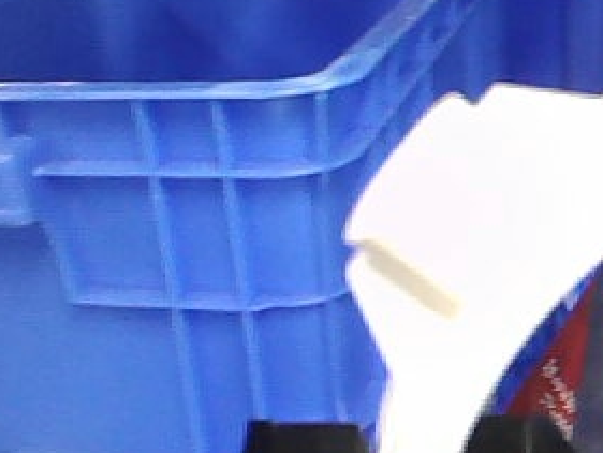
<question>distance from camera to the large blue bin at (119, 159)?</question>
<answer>I'd estimate 36.1 centimetres.</answer>
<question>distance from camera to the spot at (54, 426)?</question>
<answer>I'd estimate 42.0 centimetres.</answer>
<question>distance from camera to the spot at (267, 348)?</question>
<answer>I'd estimate 37.3 centimetres.</answer>
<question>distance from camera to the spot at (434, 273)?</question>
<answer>I'd estimate 10.6 centimetres.</answer>
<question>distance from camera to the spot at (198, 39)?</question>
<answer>I'd estimate 78.0 centimetres.</answer>
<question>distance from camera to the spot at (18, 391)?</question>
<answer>I'd estimate 41.9 centimetres.</answer>
